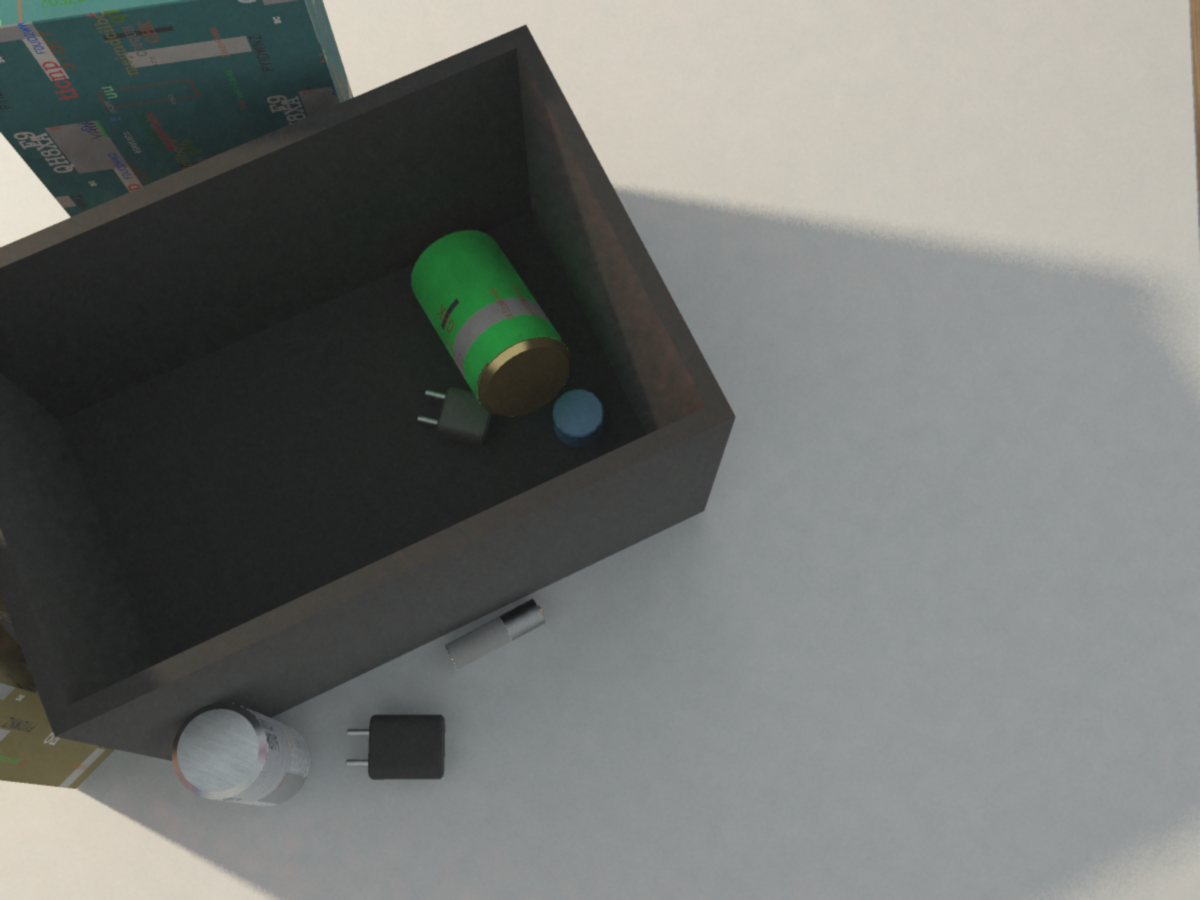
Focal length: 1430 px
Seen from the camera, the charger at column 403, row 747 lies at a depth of 90.2cm.
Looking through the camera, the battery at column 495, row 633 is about 92.6cm away.
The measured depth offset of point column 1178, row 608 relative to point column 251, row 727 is 15.6cm.
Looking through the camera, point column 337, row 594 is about 72.9cm away.
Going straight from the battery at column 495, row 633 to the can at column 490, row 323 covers 20.0cm.
